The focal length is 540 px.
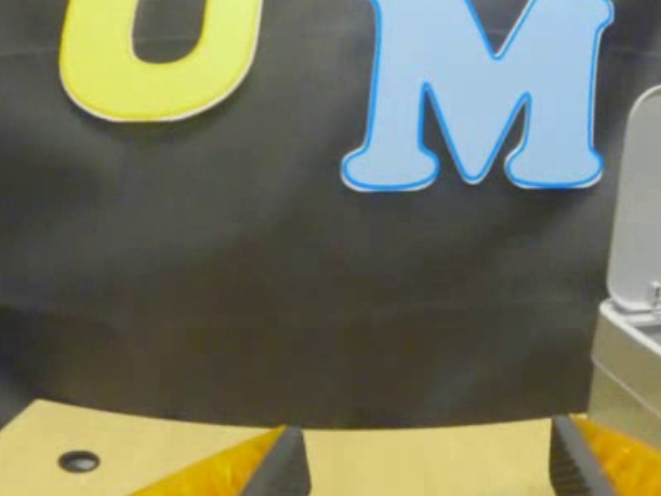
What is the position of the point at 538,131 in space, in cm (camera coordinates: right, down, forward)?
(22.1, -14.1, 51.9)

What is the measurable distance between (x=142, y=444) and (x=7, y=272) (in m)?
0.28

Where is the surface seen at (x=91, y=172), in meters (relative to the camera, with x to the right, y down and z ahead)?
(-0.265, -0.086, 0.534)

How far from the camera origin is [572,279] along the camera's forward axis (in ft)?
1.86

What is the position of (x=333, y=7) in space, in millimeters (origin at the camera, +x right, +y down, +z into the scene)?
(-4, -281, 495)

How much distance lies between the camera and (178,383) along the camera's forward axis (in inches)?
23.39

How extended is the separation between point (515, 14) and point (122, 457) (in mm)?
728

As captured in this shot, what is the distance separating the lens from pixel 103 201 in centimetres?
54.2

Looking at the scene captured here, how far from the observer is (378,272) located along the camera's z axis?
0.56 metres

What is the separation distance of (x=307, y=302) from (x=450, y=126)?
0.26 metres

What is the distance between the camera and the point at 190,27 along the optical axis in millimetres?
501

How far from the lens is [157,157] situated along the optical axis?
1.743 feet

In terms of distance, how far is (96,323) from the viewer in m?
0.58

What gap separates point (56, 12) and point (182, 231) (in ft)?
1.07

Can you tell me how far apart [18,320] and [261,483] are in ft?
1.97

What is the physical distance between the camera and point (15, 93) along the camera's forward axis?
51.4 cm

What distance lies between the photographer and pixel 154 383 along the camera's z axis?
59.4cm

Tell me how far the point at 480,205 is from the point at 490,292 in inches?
4.45
